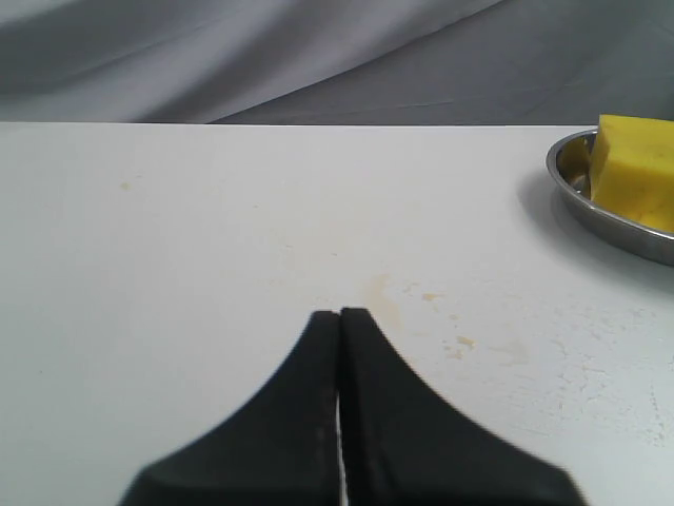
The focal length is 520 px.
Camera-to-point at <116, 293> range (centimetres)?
Approximately 40.5 centimeters.

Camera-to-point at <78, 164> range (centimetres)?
Approximately 59.4 centimeters.

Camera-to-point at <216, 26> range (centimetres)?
Approximately 104.5 centimeters.

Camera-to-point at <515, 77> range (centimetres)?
Approximately 109.6 centimeters.

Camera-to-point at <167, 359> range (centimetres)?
Approximately 34.7 centimeters.

